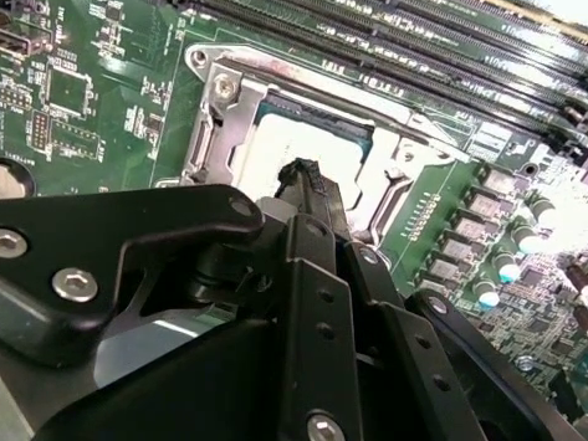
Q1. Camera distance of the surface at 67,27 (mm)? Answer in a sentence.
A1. In this image, the depth of the surface at 67,27 is roughly 174 millimeters.

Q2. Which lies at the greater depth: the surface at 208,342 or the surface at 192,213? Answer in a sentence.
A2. Measured from the camera, the farther of the surface at 208,342 and the surface at 192,213 is the surface at 192,213.

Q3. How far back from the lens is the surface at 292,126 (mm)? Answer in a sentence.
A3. The distance from the camera to the surface at 292,126 is 176 millimeters.

